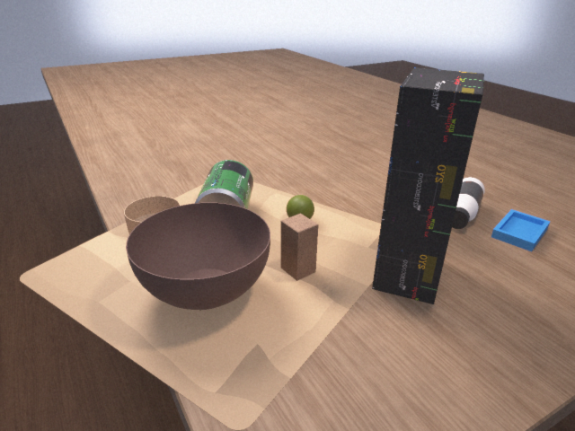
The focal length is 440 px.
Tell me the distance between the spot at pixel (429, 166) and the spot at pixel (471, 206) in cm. 24.9 centimetres
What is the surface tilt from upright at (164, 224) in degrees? 9°
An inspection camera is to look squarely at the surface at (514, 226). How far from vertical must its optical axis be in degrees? 0°
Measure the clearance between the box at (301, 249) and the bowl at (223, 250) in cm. 2.2 centimetres
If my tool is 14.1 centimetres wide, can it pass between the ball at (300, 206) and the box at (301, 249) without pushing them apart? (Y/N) N
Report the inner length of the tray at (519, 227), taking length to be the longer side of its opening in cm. 6.9 centimetres
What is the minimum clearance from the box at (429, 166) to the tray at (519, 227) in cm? 11.2 centimetres
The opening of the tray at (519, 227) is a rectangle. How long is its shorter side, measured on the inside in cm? 4.4 centimetres
